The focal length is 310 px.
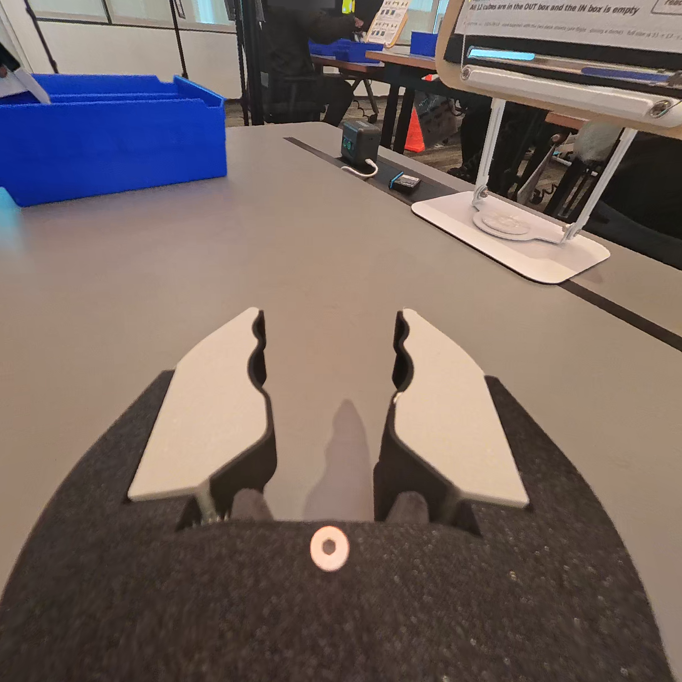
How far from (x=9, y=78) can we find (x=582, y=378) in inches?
29.74

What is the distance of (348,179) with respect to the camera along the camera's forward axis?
0.523 meters

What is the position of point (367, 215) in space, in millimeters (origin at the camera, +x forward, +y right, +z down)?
(429, 37, -176)

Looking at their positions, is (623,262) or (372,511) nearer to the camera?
(372,511)

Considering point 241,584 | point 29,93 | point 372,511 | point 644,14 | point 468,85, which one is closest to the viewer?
point 241,584

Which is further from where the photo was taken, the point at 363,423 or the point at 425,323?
the point at 363,423

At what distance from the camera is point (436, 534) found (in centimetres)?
5.2

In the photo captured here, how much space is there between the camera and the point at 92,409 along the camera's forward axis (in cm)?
19.5

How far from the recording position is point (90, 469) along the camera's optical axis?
0.207ft

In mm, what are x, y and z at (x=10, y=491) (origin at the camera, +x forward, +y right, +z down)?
(160, -173, 78)

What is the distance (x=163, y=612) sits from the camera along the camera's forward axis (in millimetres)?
42

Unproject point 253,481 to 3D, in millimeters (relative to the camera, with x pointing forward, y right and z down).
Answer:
(72, -20, 32)

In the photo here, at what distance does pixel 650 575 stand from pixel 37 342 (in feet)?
1.331

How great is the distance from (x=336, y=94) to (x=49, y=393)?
9.276ft

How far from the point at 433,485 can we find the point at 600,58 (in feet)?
1.314

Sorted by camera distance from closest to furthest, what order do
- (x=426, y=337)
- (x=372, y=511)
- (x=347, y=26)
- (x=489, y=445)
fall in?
1. (x=489, y=445)
2. (x=426, y=337)
3. (x=372, y=511)
4. (x=347, y=26)

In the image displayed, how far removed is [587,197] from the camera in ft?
3.161

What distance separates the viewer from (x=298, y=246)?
1.170 ft

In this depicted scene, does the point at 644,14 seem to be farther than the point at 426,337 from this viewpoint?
Yes

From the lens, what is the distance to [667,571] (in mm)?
166

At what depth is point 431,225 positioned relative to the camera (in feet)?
1.396

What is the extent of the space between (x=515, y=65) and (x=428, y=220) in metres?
0.171

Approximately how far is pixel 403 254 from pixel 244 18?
1.245 metres
